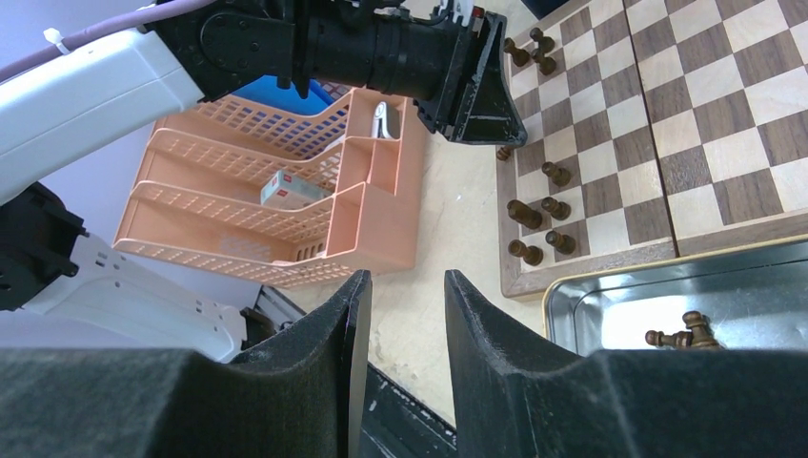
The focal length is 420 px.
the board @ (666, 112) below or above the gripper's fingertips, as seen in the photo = Above.
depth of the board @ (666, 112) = 0.31 m.
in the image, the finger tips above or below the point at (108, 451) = Above.
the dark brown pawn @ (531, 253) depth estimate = 0.35 m.
